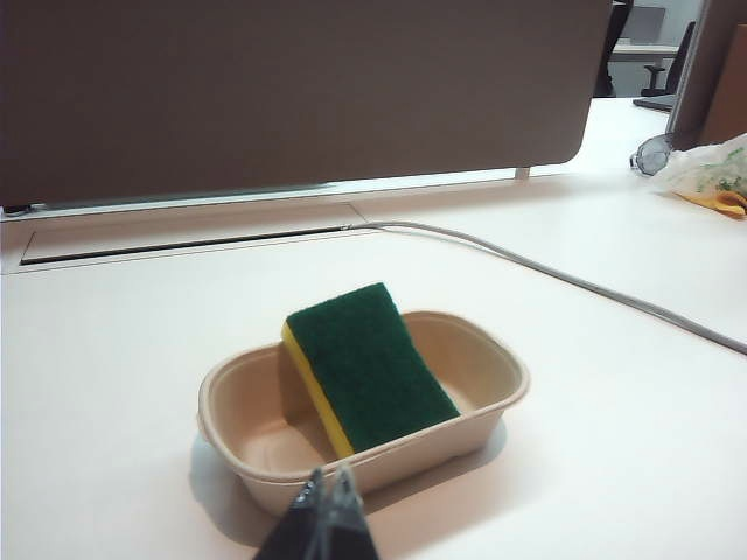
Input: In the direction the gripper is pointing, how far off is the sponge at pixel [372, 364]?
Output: Around 18.4 centimetres to go.
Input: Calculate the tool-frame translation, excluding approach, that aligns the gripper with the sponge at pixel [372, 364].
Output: It's 0.1 centimetres to the right and 11.5 centimetres down.
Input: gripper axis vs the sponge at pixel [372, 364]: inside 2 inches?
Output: No
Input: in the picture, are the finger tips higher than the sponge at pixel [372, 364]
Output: No.
